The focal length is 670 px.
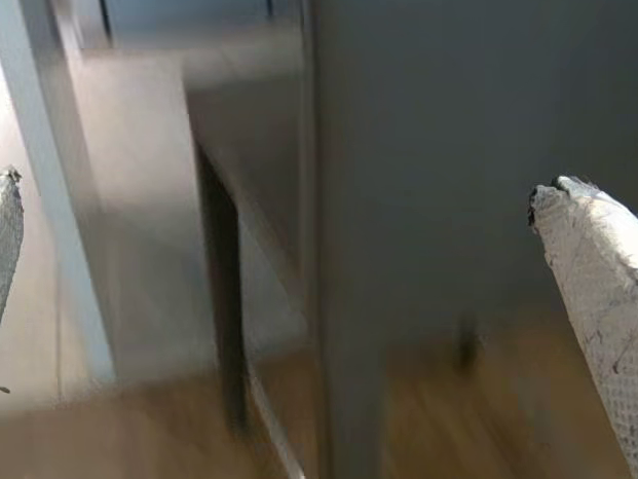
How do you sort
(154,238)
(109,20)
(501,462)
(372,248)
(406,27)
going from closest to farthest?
1. (406,27)
2. (372,248)
3. (501,462)
4. (154,238)
5. (109,20)

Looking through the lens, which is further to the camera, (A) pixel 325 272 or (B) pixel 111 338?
(B) pixel 111 338

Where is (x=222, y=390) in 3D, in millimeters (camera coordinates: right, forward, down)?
(-151, 1014, 232)

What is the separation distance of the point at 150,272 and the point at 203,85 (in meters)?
0.708

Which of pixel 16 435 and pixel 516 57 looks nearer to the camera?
pixel 516 57

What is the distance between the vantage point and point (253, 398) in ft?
3.510

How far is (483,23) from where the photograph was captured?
12.32 inches

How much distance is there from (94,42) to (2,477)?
191.4 cm

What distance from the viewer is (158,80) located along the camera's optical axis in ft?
6.971

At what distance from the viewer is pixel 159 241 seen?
4.659 feet

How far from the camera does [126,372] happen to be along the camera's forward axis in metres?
1.110

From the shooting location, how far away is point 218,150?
583mm

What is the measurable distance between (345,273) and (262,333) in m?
0.844

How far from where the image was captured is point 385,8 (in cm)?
29.2

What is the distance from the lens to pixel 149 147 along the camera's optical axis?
5.767 ft

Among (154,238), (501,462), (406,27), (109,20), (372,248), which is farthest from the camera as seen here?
(109,20)

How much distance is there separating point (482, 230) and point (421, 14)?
134mm

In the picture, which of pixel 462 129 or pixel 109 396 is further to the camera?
pixel 109 396

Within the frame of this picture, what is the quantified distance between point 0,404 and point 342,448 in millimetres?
815

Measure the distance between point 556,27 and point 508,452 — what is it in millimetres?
811

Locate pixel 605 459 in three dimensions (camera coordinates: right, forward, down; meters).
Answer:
(0.401, 1.005, 0.313)

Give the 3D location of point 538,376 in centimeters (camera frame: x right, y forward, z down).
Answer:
(34.8, 112.9, 22.1)

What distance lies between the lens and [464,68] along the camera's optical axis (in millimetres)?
323
